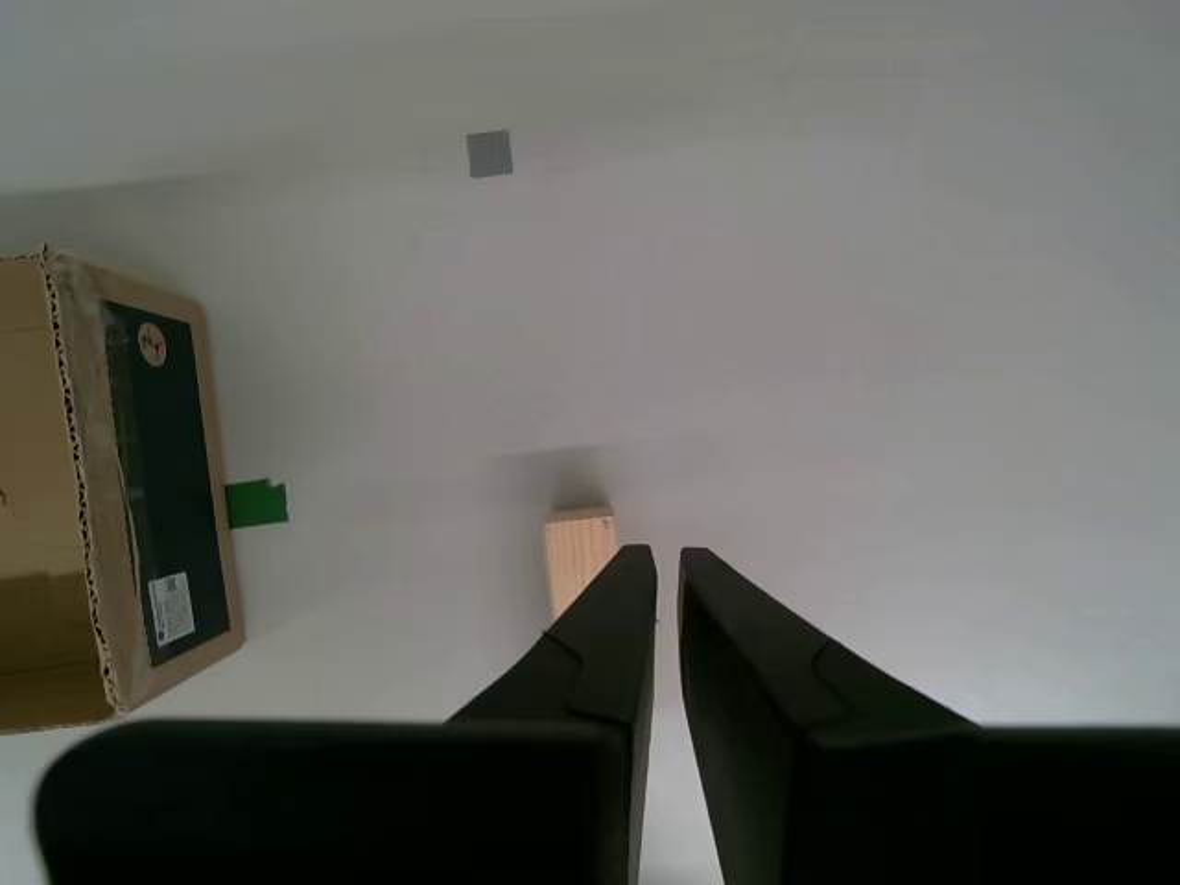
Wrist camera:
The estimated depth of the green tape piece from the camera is 41.0 centimetres.
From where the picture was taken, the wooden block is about 35.2 centimetres away.
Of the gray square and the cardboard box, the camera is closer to the cardboard box.
